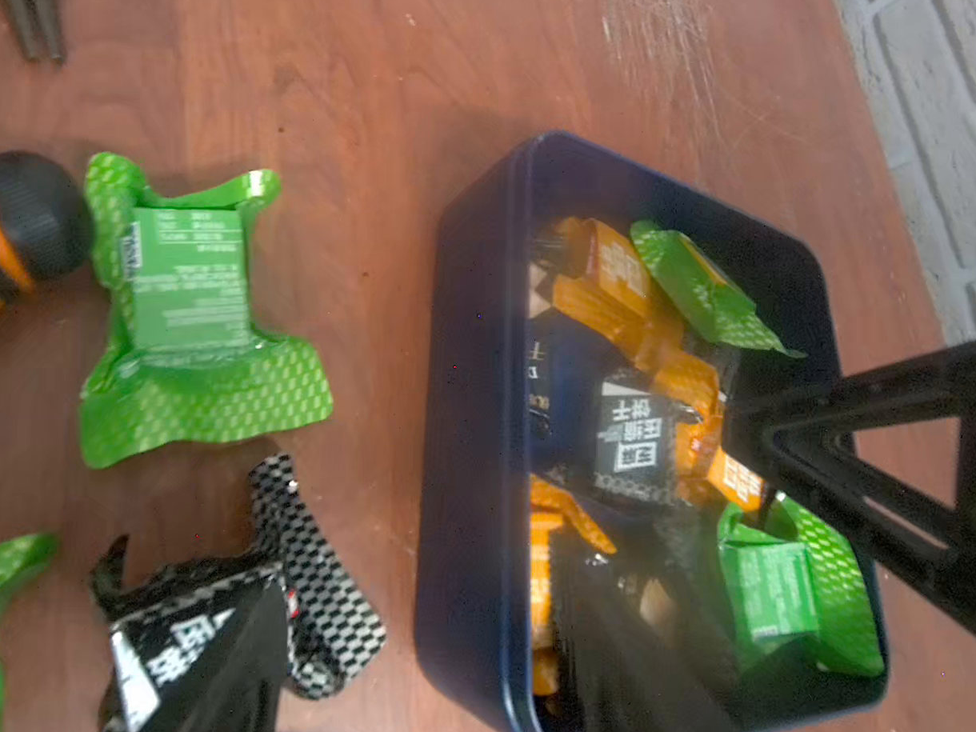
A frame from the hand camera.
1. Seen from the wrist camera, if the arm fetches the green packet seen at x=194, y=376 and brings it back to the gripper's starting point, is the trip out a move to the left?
yes
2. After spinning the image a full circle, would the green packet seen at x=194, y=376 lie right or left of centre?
left
